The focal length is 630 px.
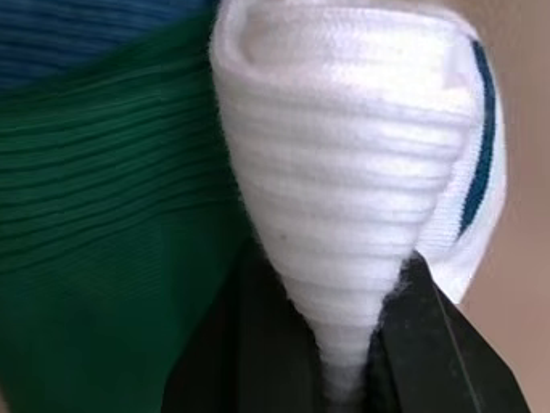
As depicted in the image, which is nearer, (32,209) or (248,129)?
(248,129)

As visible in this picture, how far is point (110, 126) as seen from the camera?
4.17 inches

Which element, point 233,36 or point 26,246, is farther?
point 26,246

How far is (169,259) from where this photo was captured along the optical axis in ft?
0.395

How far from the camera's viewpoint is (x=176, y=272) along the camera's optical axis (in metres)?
0.122

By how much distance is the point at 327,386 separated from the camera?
0.067 meters

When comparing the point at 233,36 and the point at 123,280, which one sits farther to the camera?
the point at 123,280

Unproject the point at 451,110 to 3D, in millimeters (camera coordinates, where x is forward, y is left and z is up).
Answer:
(62, -17, 10)

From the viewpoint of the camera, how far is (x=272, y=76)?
62mm

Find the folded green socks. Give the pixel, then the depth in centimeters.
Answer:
[97, 296], 11.5 centimeters

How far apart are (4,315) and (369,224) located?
77 mm

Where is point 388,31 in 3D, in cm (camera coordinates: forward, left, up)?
(6.2, -1.1, 1.7)

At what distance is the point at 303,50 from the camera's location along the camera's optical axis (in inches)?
2.45

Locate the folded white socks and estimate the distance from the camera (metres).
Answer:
(369, 185), 0.061 metres

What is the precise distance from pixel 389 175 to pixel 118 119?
6.0 cm

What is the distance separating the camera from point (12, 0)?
0.109 meters

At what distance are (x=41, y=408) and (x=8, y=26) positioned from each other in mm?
71

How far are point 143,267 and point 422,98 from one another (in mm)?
73

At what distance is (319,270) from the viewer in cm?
6.4
